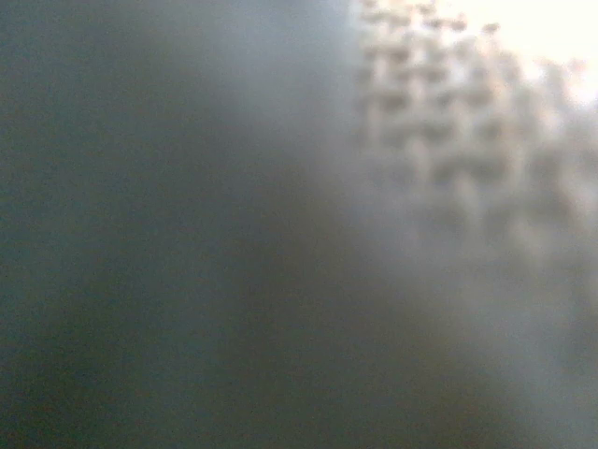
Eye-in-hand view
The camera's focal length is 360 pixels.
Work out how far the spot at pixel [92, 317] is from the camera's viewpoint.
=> 2.3 centimetres
